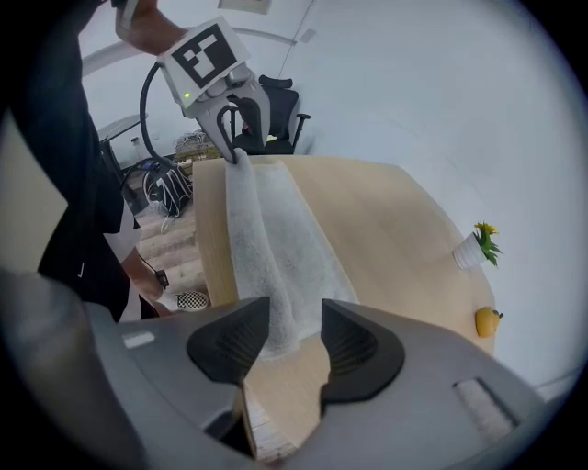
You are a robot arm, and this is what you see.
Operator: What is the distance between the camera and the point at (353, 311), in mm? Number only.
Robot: 72
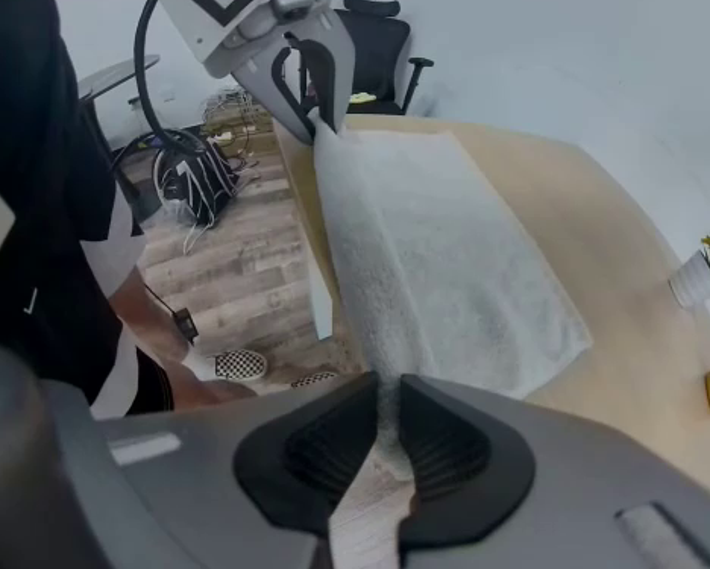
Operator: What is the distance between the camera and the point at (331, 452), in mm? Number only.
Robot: 76
